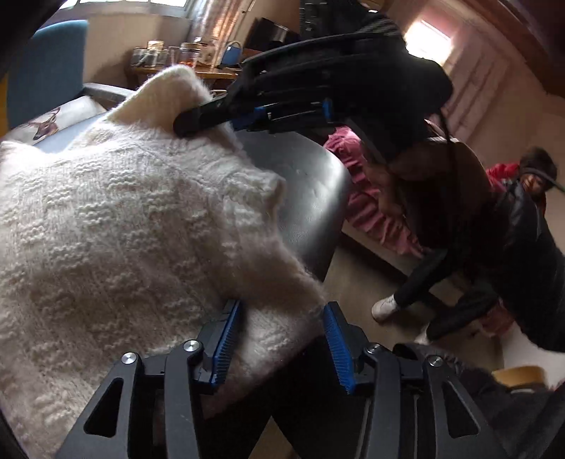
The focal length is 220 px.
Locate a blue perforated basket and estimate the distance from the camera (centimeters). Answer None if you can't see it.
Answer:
None
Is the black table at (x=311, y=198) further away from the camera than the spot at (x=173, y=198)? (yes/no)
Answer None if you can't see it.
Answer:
yes
